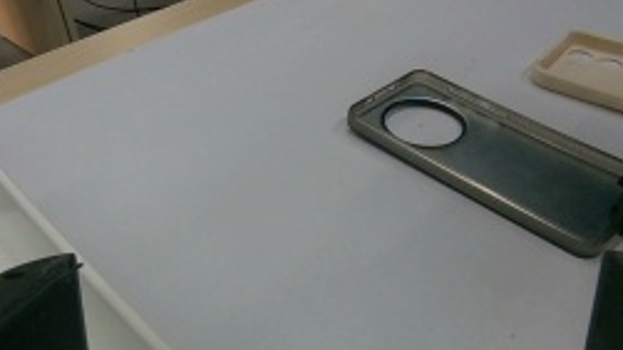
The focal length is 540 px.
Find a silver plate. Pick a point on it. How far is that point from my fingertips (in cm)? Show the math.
Where the fingertips would meet: pixel (338, 269), depth ≈ 11.4 cm
Silver plate: pixel (517, 165), depth ≈ 31.7 cm
Ahead = object depth - fingertip depth = 31.7 - 11.4 = 20.3 cm
Right of the fingertips ≈ 12.3 cm
Down from the fingertips ≈ -4.8 cm
Total distance = √(ahead² + right² + down²) = √(20.3² + 12.3² + (-4.8)²) = 24.2 cm
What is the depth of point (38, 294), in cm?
7.7
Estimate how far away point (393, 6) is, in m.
0.490
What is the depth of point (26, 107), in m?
0.376
